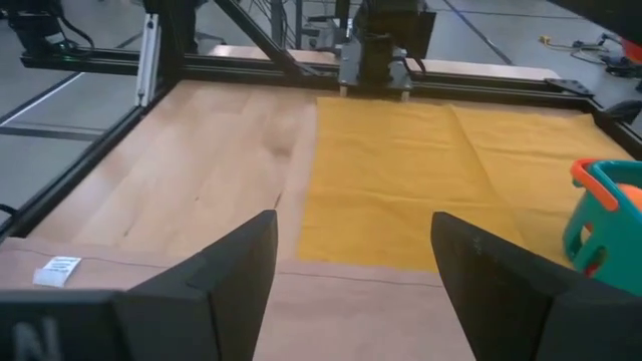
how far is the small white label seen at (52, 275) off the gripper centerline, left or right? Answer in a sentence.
Compared with the fingertips, the small white label seen at (52, 275) sits off to the side by 23.7 centimeters left.

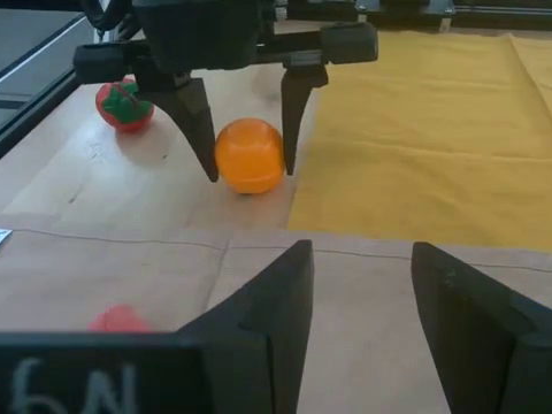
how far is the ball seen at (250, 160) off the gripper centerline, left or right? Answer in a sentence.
Compared with the fingertips, the ball seen at (250, 160) sits off to the side by 6.1 centimeters left.

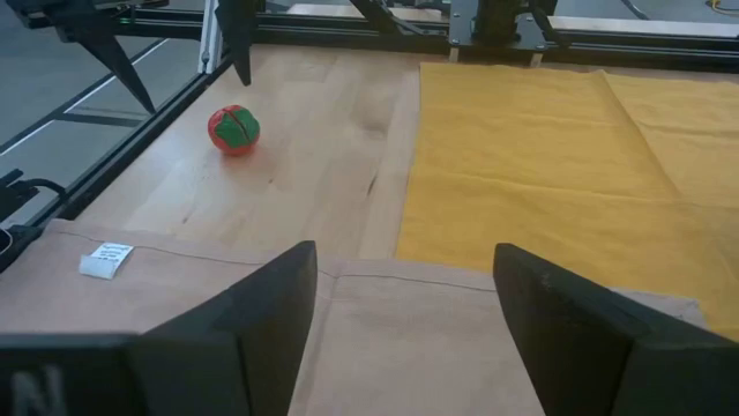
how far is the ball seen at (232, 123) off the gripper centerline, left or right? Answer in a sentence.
Compared with the fingertips, the ball seen at (232, 123) sits off to the side by 13.0 centimeters left.

